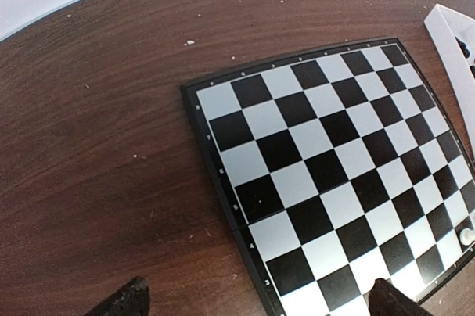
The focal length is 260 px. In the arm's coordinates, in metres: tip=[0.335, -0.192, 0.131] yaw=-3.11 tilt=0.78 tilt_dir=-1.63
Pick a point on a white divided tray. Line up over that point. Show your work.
White divided tray: at (446, 23)
Spot straight below the gripper: (248, 274)
Gap right in the image: about 0.285 m
Gap up in the image: about 0.306 m
Image right, in the arm's axes = (cos(yaw), sin(yaw)) = (cos(-3.11), sin(-3.11)) = (-1.000, -0.032)
Image up, in the arm's axes = (-sin(yaw), cos(yaw)) = (0.032, -1.000)
Move = gap right * image right + gap up * image up = 0.285 * (-1.000, -0.032) + 0.306 * (0.032, -1.000) = (-0.275, -0.315) m
Target = tip + move = (0.335, -0.192) + (-0.275, -0.315) = (0.060, -0.507) m
Distance to move = sqrt((-0.275)^2 + (-0.315)^2) = 0.418 m
Already lined up (within 0.02 m)? 0.418 >= 0.02, so no
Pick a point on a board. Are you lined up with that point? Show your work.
Board: at (345, 180)
Spot straight below the gripper: (248, 274)
Gap right in the image: about 0.083 m
Gap up in the image: about 0.076 m
Image right, in the arm's axes = (cos(yaw), sin(yaw)) = (cos(-3.11), sin(-3.11)) = (-1.000, -0.032)
Image up, in the arm's axes = (-sin(yaw), cos(yaw)) = (0.032, -1.000)
Move = gap right * image right + gap up * image up = 0.083 * (-1.000, -0.032) + 0.076 * (0.032, -1.000) = (-0.081, -0.079) m
Target = tip + move = (0.335, -0.192) + (-0.081, -0.079) = (0.254, -0.271) m
Distance to move = sqrt((-0.081)^2 + (-0.079)^2) = 0.113 m
Lined up (within 0.02 m)? 0.113 >= 0.02, so no
